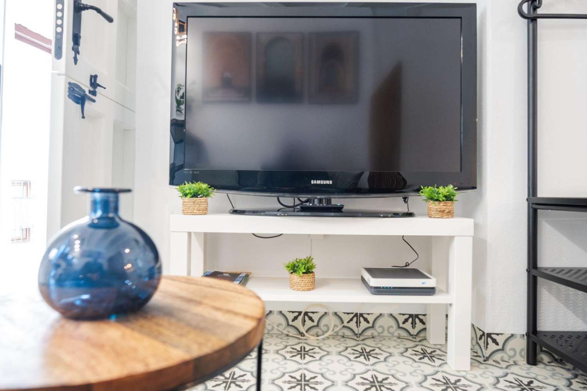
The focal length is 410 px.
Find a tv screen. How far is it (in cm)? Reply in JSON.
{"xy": [326, 99], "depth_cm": 132.0}
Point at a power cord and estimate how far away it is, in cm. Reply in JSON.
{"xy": [416, 255], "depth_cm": 148.4}
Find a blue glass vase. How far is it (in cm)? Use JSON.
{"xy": [99, 262], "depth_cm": 56.3}
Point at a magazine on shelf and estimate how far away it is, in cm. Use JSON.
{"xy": [229, 276], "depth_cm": 130.8}
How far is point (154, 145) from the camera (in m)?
1.51
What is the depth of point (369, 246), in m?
1.49
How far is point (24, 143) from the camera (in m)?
1.15
